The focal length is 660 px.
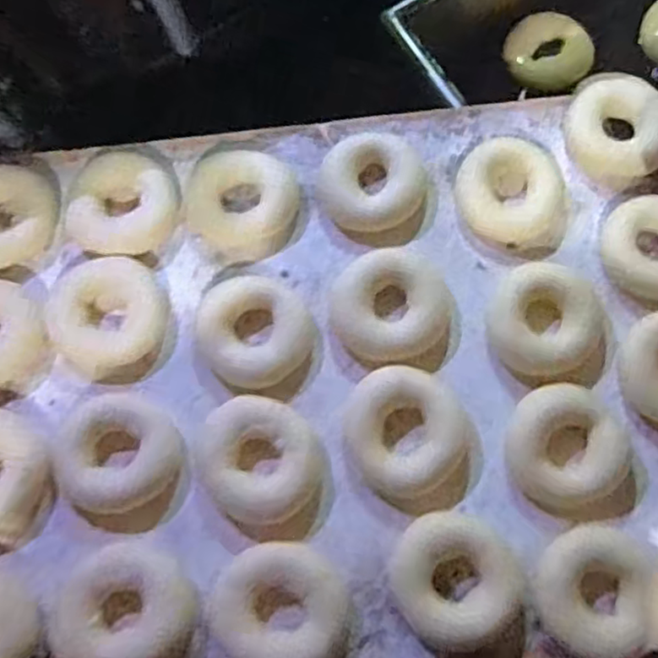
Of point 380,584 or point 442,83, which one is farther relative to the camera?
point 442,83

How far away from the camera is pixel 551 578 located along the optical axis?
445 millimetres

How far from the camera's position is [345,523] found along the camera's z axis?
47.1 centimetres

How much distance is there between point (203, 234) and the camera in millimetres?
533

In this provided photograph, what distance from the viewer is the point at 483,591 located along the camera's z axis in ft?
1.445

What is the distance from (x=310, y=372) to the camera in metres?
0.500

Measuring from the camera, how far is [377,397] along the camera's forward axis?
489 mm

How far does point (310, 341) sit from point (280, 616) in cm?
19.1

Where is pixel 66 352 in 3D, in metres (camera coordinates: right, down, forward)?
(-0.199, 0.017, 0.512)

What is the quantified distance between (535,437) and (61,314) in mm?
368

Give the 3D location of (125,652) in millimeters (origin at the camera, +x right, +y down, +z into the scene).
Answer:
(-132, 210, 445)

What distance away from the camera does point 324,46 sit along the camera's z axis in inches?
29.89

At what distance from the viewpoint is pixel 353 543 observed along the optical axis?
0.467 metres

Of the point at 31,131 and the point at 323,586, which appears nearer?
the point at 323,586

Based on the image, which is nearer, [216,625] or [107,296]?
[216,625]

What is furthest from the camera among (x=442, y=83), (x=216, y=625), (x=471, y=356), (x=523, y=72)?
(x=523, y=72)

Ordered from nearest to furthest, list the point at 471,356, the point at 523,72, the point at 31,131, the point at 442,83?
the point at 471,356, the point at 442,83, the point at 523,72, the point at 31,131

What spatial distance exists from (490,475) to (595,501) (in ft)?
0.246

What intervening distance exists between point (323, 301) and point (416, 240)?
0.301ft

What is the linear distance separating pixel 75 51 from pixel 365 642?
0.617m

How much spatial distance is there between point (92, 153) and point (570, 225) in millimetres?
400

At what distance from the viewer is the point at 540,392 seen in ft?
1.565

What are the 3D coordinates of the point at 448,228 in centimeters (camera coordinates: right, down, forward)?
(9.7, -8.2, 52.7)
